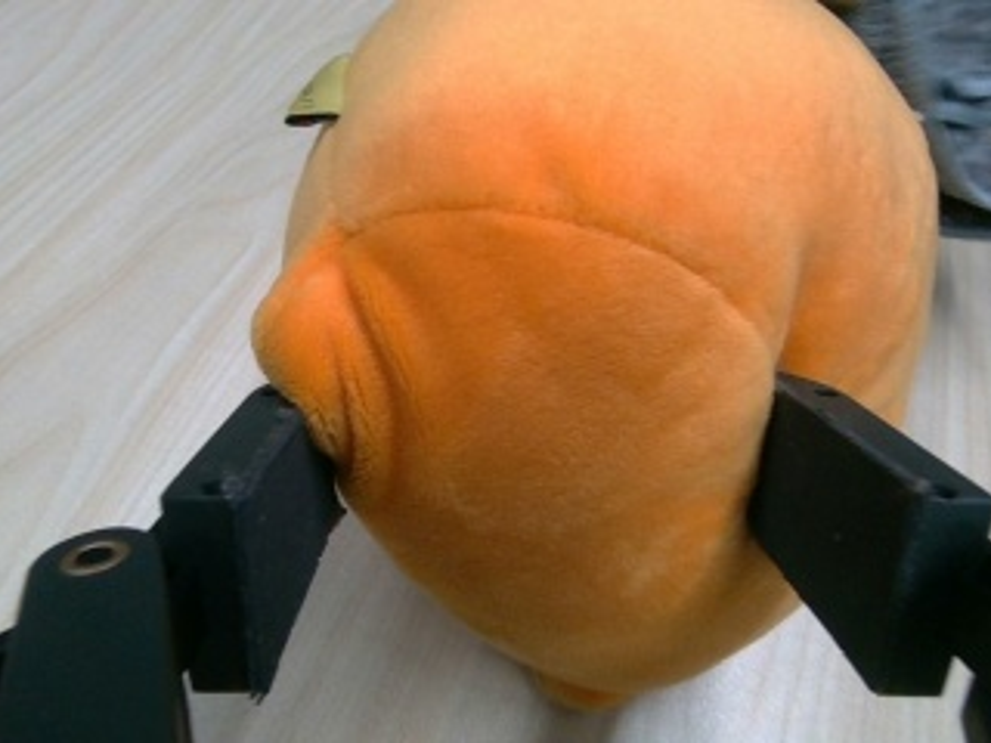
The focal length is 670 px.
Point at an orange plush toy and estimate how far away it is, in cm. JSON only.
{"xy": [614, 224], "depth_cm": 7.2}
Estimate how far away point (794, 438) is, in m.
0.082
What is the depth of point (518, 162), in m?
0.073
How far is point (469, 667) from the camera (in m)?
0.142
